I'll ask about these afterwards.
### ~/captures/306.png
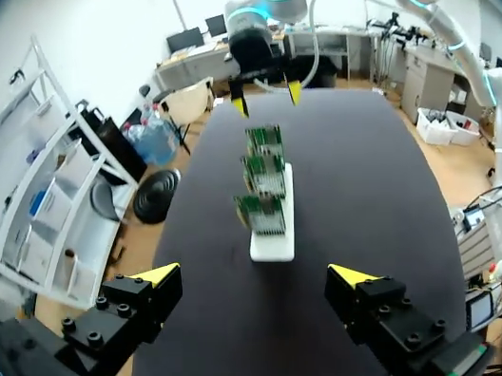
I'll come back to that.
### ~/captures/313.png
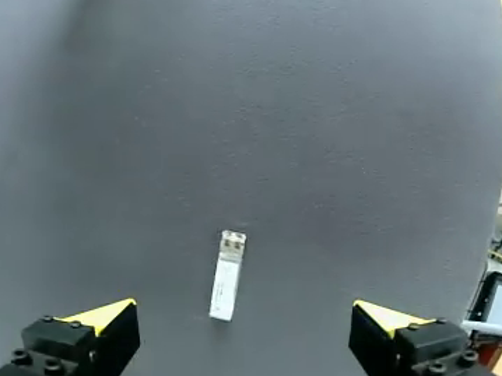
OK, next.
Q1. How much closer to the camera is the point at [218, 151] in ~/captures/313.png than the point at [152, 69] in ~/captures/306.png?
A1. 2091 millimetres

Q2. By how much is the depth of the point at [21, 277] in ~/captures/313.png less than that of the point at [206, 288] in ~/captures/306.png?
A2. 144 millimetres

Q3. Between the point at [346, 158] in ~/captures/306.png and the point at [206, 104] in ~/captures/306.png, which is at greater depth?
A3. The point at [206, 104] in ~/captures/306.png

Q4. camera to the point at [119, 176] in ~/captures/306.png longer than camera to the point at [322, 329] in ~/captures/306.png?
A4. Yes

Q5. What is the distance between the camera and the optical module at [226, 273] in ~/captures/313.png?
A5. 175 millimetres

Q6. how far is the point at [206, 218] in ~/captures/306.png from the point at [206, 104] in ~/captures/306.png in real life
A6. 1370 millimetres

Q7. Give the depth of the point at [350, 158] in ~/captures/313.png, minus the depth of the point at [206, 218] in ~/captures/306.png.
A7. -254 millimetres

